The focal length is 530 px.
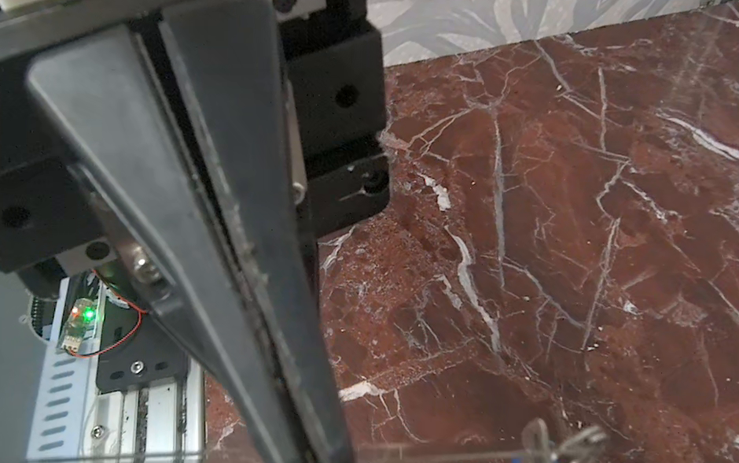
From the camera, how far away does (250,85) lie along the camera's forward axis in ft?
0.30

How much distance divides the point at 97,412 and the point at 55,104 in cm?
37.7

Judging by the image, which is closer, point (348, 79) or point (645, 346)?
point (348, 79)

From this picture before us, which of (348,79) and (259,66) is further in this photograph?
(348,79)

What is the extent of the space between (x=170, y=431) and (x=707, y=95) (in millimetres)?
625

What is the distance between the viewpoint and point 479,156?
561 mm

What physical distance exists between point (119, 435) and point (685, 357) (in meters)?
0.43

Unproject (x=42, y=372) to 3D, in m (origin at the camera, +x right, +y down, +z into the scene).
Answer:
(-0.268, 0.108, 0.415)

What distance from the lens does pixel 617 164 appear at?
0.55 m

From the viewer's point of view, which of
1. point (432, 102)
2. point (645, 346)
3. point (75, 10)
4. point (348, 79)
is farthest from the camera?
point (432, 102)

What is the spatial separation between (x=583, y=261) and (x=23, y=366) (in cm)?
47.9

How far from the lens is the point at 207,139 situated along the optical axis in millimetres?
86

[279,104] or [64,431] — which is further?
[64,431]

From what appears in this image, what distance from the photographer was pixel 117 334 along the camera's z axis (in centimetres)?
42.7

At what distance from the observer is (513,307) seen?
1.464ft

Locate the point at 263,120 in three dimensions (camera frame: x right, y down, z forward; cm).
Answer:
(-1.8, -1.7, 8.8)

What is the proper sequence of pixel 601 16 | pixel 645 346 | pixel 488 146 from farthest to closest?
1. pixel 601 16
2. pixel 488 146
3. pixel 645 346

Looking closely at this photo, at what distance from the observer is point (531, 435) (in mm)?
367

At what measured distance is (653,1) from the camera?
77.4 centimetres

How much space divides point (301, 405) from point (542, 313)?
40.1 cm

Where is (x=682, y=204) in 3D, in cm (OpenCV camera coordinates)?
(28.5, -2.3, 51.0)

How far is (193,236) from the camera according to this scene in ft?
0.26

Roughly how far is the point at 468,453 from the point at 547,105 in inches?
15.24
